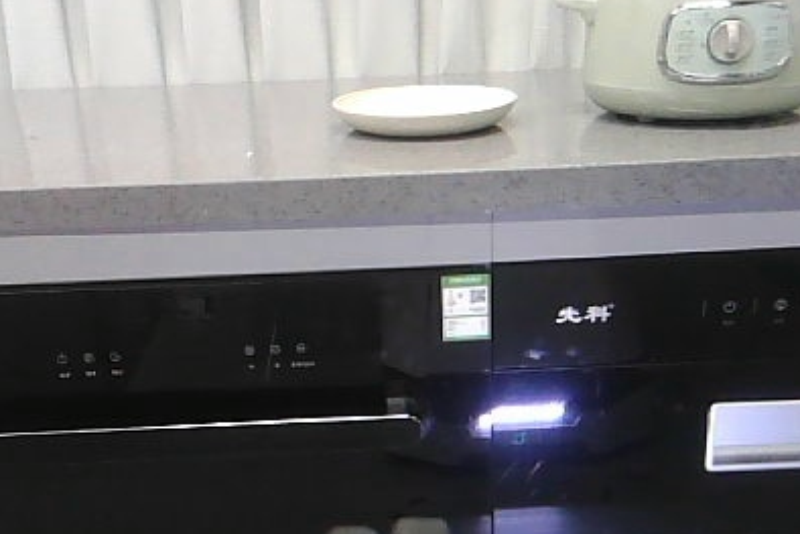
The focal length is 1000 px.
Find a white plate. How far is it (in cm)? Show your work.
Position in the image: (392, 118)
Edge pixels: (336, 111), (508, 111)
Size in pixels = 508 − 336 = 172 px
Physical size ≈ 17.5 cm
Distance = focal length × physical size ÷ size in pixels = 1000 × 17.5 ÷ 172 = 101.7 cm
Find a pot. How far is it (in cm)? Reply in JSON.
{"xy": [699, 51], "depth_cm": 94.3}
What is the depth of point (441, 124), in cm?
98.6
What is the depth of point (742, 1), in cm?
92.9
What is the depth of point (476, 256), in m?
0.911
